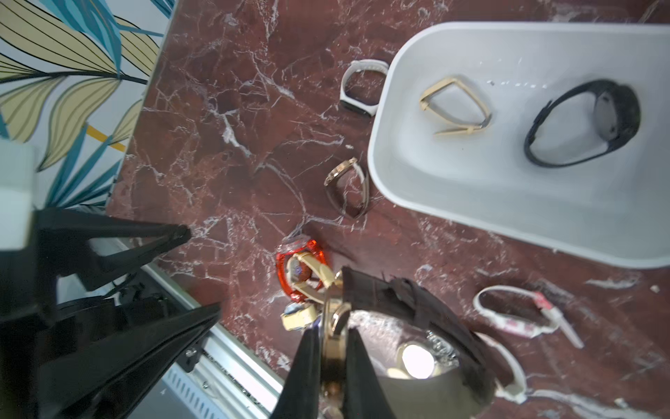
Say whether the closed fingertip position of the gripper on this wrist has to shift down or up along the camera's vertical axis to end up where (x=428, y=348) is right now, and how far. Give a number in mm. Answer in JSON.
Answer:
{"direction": "down", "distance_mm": 100}

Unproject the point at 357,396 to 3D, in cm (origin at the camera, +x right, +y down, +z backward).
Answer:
(0.8, 4.7, -6.2)

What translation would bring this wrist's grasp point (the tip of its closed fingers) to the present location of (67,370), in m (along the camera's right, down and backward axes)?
(-0.113, 0.016, -0.006)

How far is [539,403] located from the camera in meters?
0.23

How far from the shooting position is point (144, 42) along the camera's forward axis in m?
0.48

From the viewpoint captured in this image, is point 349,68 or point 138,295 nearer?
point 349,68

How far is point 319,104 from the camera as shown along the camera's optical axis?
328 mm

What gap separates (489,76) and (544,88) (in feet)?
0.17

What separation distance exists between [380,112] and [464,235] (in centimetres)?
15.6

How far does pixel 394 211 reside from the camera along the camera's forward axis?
287 mm

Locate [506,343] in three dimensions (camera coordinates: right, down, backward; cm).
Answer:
(18.4, 13.3, -24.4)

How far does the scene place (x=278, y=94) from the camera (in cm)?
35.1

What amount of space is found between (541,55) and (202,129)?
1.458 ft

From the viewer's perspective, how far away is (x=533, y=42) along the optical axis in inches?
7.92

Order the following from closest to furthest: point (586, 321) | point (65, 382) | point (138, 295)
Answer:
point (65, 382) → point (586, 321) → point (138, 295)

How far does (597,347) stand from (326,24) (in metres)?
0.46

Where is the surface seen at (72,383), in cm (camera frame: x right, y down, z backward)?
(-10.9, 7.0, -10.0)

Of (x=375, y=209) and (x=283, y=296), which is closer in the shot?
(x=375, y=209)

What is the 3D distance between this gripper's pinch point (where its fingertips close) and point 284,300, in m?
0.25

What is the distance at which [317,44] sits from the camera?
335 mm

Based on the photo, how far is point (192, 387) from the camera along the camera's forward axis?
36.7 centimetres

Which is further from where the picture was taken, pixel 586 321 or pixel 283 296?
pixel 283 296

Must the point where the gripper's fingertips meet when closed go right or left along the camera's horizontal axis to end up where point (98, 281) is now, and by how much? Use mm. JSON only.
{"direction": "left", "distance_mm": 174}

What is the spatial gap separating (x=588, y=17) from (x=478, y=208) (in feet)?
0.67

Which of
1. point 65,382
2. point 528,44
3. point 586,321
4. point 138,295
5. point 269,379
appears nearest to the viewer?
point 65,382

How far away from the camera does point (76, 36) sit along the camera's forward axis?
15.75 inches

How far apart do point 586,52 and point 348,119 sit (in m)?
0.22
